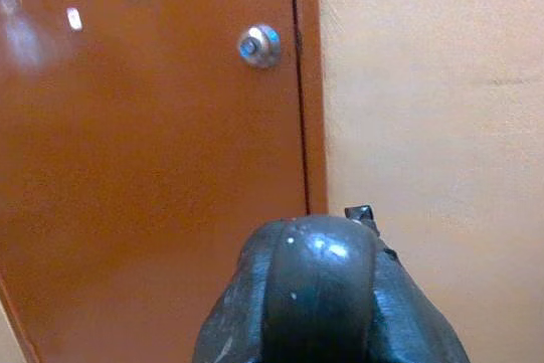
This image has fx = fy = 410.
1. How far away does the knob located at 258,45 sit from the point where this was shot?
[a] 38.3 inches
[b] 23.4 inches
b
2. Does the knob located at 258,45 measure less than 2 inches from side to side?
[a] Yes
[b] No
b
